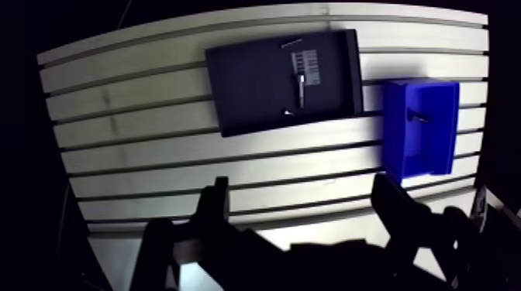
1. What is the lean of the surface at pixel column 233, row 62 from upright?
89 degrees.
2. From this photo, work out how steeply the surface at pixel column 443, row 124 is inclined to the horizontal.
87 degrees.
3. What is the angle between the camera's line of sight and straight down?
20 degrees.
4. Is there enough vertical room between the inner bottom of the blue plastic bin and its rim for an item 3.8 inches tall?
No.
